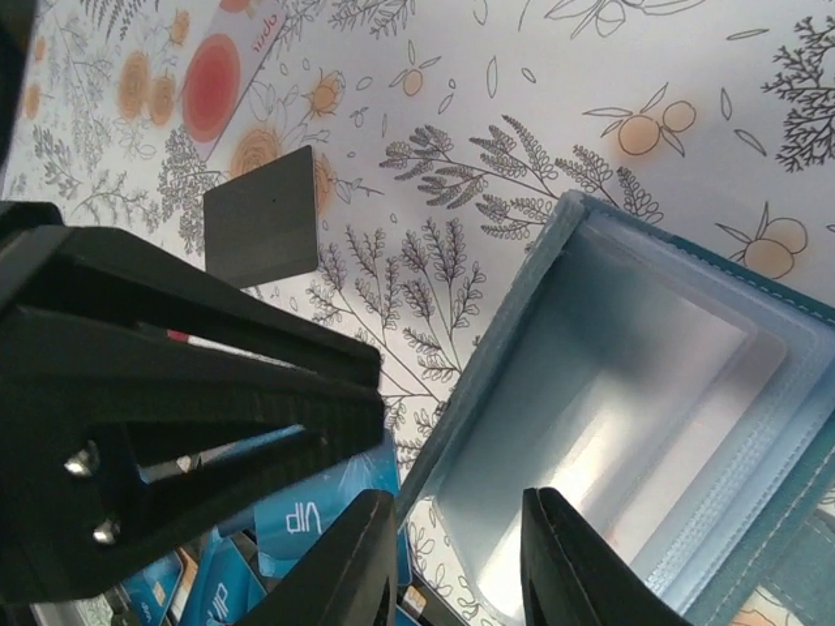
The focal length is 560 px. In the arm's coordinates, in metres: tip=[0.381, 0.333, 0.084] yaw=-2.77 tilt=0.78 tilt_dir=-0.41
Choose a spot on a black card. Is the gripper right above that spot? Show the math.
Black card: at (258, 208)
Where the gripper would land: (616, 460)
Gap right in the image ≈ -0.164 m
Gap up in the image ≈ 0.097 m
Image right, in the arm's axes = (cos(yaw), sin(yaw)) = (cos(-2.77), sin(-2.77)) = (-0.932, -0.363)
Image up, in the arm's axes = (-sin(yaw), cos(yaw)) = (0.363, -0.932)
Move = gap right · image right + gap up · image up = -0.164 · (-0.932, -0.363) + 0.097 · (0.363, -0.932) = (0.188, -0.031) m
Goal = tip + move = (0.381, 0.333) + (0.188, -0.031) = (0.569, 0.302) m
Length of the move = √(0.188² + (-0.031)²) = 0.191 m
Lined up (within 0.02 m)? 0.191 ≥ 0.02, so no
